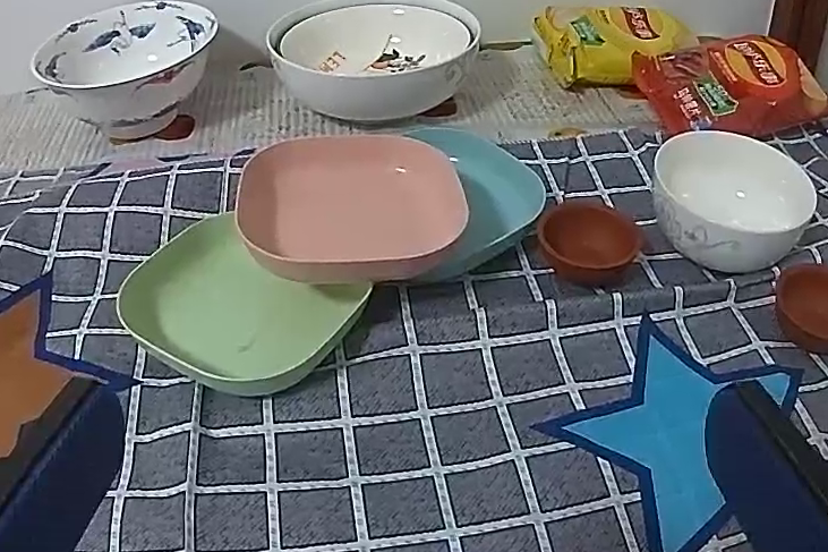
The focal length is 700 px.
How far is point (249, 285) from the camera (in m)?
0.439
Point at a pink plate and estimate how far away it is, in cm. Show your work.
Pixel: (330, 210)
Edge pixels: (237, 211), (467, 205)
Size in the image = sqrt((467 - 237)^2 + (211 - 205)^2) = 230 px
Actual size ≈ 14.6 cm
Distance from the camera = focal length * actual size / size in the image = 700 * 14.6 / 230 = 44.4 cm
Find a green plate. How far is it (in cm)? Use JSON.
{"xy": [204, 307], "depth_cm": 42.6}
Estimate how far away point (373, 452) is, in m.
0.351
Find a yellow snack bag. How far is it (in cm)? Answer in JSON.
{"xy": [588, 47], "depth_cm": 64.5}
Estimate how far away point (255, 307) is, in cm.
42.4
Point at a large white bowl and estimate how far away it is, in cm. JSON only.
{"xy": [733, 200], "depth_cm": 48.8}
